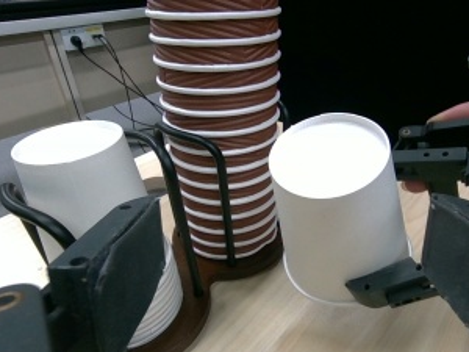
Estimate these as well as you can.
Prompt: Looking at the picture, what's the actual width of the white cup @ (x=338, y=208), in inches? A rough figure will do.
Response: roughly 2 inches

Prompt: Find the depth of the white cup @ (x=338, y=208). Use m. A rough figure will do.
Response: roughly 0.15 meters

